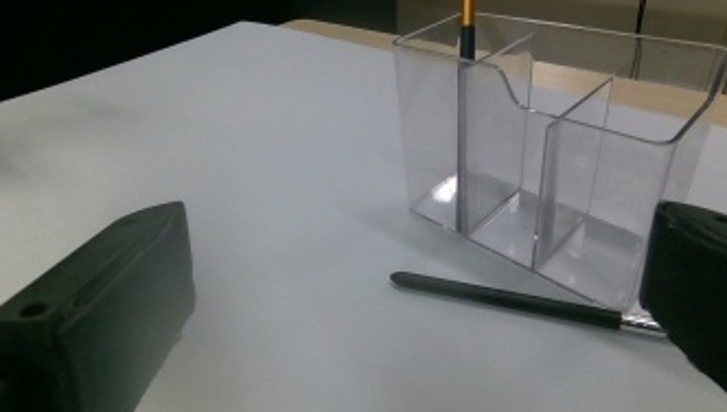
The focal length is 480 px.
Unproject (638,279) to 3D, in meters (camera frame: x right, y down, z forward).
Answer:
(0.111, 0.030, 0.191)

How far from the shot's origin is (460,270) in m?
0.238

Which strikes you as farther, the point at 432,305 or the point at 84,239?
the point at 84,239

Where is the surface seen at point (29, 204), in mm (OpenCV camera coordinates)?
(-237, -1, 340)

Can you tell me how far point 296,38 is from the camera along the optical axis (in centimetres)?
58.6

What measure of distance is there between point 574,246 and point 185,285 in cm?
16.8

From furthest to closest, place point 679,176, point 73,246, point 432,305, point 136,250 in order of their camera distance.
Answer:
point 73,246, point 432,305, point 679,176, point 136,250

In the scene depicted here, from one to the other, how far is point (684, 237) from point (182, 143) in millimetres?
378

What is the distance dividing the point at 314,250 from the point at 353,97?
0.666ft

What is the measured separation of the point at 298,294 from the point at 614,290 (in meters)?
0.144

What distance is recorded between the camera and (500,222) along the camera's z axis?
0.750ft

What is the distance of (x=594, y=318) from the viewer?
0.201m

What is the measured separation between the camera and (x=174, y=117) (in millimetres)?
437

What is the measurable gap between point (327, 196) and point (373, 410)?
0.150 metres

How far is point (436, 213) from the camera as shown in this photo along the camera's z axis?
26.3 cm

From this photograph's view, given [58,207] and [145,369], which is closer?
[145,369]

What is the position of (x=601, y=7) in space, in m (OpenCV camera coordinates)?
(0.689, -0.575, 1.337)

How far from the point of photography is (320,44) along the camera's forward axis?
555 mm

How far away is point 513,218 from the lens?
22.1cm

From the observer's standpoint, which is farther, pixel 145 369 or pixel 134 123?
pixel 134 123

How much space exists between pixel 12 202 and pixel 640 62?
0.403 meters

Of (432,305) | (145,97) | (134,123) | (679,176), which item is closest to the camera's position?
(679,176)

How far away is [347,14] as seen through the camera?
1.406 metres
